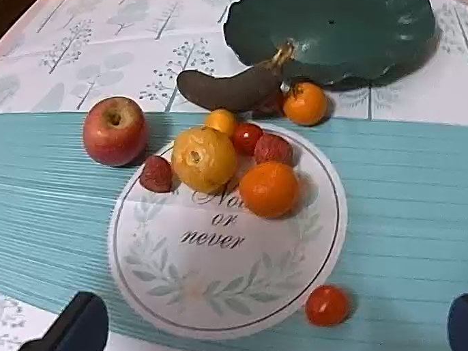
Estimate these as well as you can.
1. Which sits closer to the frame's left border: the red apple or the dark banana?
(a) the dark banana
(b) the red apple
(b)
2. If the yellow pear were laid flat and centered on top of the cherry tomato seen at x=326, y=305, would it overhang the edges?
(a) no
(b) yes
(b)
3. Assuming grippers parked at each side edge of the image and the closer one picks things up, will the right gripper pick up the red apple?
(a) no
(b) yes
(a)
4. Sweeping a sheet leftward across the whole view, which ends up covered last: the cherry tomato seen at x=326, y=305 or the dark banana?
(a) the dark banana
(b) the cherry tomato
(a)
5. Pushing the yellow pear away from the cherry tomato seen at x=326, y=305: right or left, camera view?
(a) right
(b) left
(b)
6. Would it be wrong to call the cherry tomato seen at x=326, y=305 the larger one compared with the red apple?
(a) yes
(b) no
(a)
